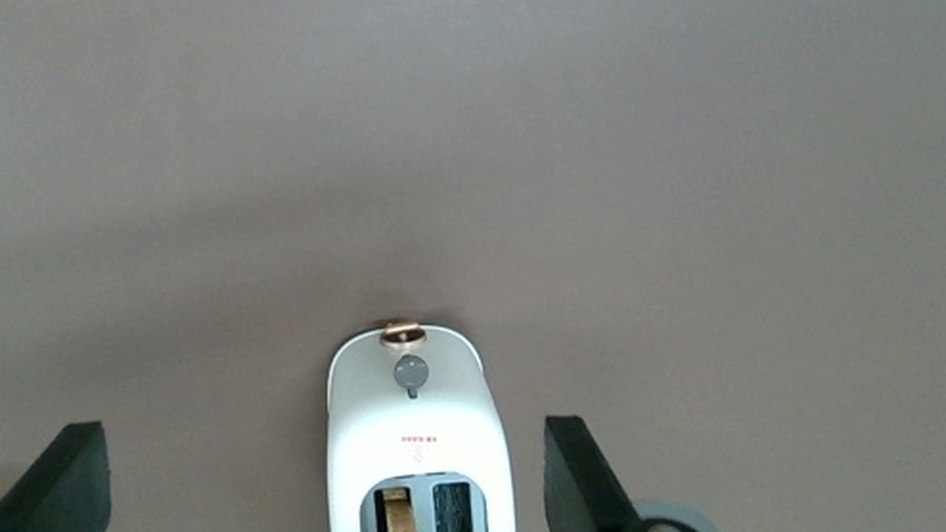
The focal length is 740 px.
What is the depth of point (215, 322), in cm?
66.0
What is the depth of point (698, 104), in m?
0.632
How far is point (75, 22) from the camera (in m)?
0.623
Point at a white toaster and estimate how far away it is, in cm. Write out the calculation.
Pixel: (420, 475)
Opposite edges: (328, 469), (508, 469)
Size in the image = 508 − 328 = 180 px
Real size ≈ 12.8 cm
Distance = focal length × real size ÷ size in the image = 740 × 12.8 ÷ 180 = 52.6 cm
